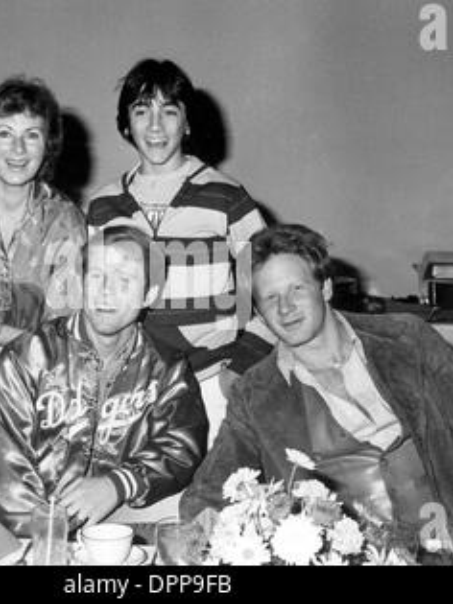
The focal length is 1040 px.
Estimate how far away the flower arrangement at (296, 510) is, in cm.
157.8
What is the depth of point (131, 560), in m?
1.887
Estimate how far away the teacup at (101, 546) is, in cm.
184.9
